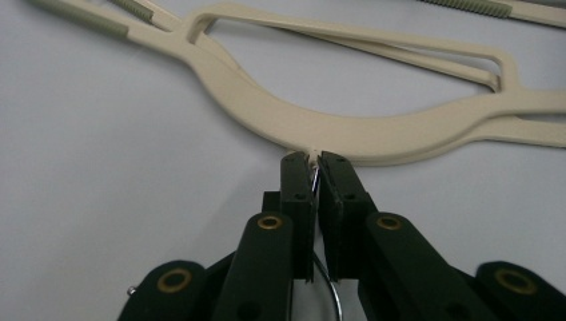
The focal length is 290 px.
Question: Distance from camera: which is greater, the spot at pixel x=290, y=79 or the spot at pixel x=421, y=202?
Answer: the spot at pixel x=290, y=79

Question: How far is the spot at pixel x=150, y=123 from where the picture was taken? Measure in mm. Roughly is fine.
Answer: roughly 125 mm

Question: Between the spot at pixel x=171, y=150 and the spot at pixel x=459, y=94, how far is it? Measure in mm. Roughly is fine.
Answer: roughly 130 mm

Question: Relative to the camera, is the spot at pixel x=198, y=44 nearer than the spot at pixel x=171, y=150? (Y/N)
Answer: N

